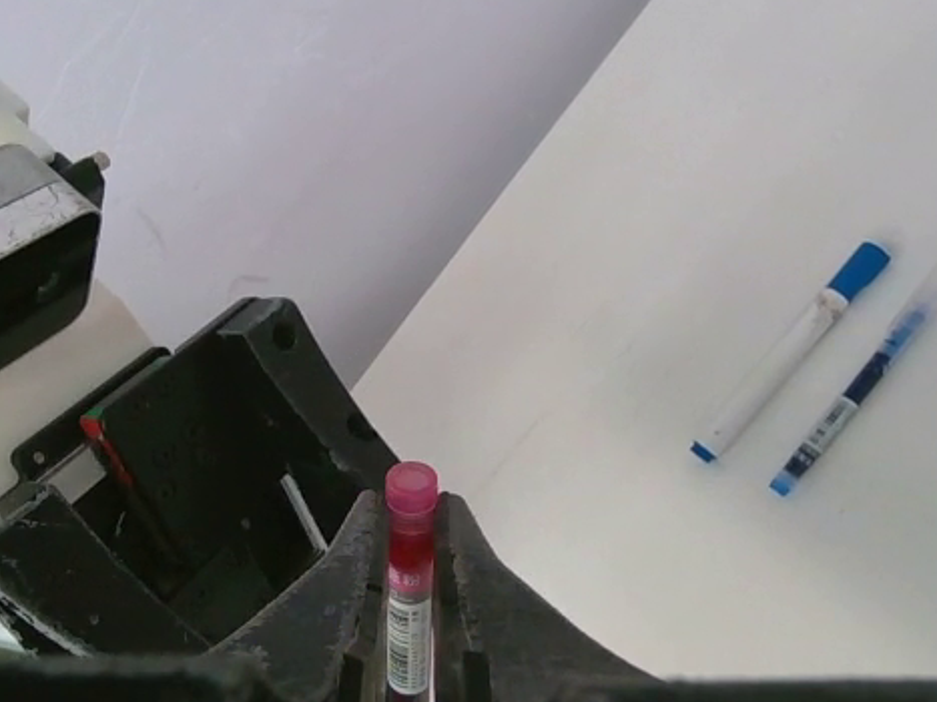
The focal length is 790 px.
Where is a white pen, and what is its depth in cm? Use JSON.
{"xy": [869, 259], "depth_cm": 41.2}
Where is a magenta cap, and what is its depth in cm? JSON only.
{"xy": [410, 480], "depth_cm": 14.2}
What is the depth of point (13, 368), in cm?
18.1
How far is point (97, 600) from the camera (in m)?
0.162
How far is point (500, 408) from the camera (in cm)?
58.0
